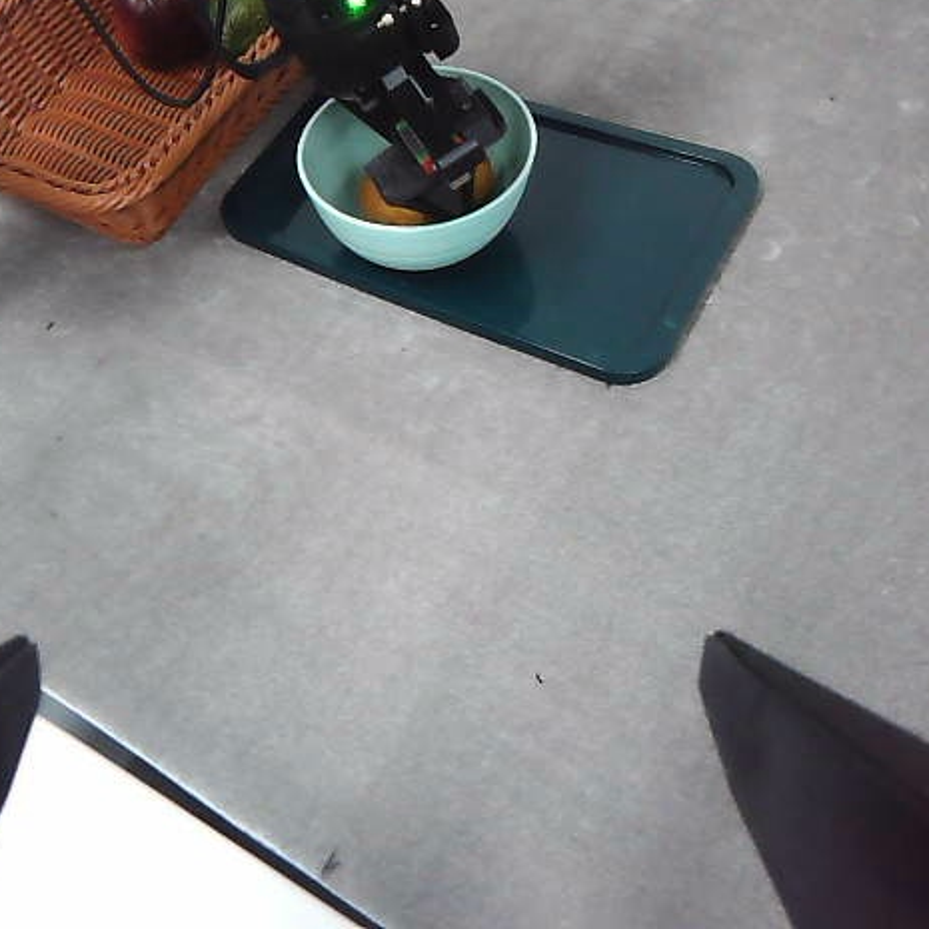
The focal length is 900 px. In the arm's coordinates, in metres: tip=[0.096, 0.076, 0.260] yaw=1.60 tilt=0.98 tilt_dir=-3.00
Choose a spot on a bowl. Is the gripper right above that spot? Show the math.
Bowl: pixel (338, 144)
Spot straight below the gripper: (485, 916)
Offset right in the picture ≈ -0.050 m
Offset up in the picture ≈ 0.359 m
Picture right, in the arm's axes = (cos(yaw), sin(yaw)) = (cos(1.60), sin(1.60)) = (-0.029, 1.000)
Picture up, in the arm's axes = (-sin(yaw), cos(yaw)) = (-1.000, -0.029)
Move = offset right * picture right + offset up * picture up = -0.050 * (-0.029, 1.000) + 0.359 * (-1.000, -0.029) = (-0.358, -0.060) m
New position = tip + move = (0.096, 0.076) + (-0.358, -0.060) = (-0.262, 0.016) m
Length of the move = sqrt((-0.358)^2 + (-0.060)^2) = 0.363 m
Lined up (within 0.02 m)? 0.363 >= 0.02, so no
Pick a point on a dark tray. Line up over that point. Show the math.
Dark tray: pixel (596, 280)
Spot straight below the gripper: (485, 916)
Offset right in the picture ≈ 0.077 m
Offset up in the picture ≈ 0.289 m
Picture right, in the arm's axes = (cos(yaw), sin(yaw)) = (cos(1.60), sin(1.60)) = (-0.029, 1.000)
Picture up, in the arm's axes = (-sin(yaw), cos(yaw)) = (-1.000, -0.029)
Move = offset right * picture right + offset up * picture up = 0.077 * (-0.029, 1.000) + 0.289 * (-1.000, -0.029) = (-0.291, 0.069) m
New position = tip + move = (0.096, 0.076) + (-0.291, 0.069) = (-0.195, 0.145) m
Length of the move = sqrt((-0.291)^2 + 0.069^2) = 0.299 m
Already lined up (within 0.02 m)? 0.299 >= 0.02, so no
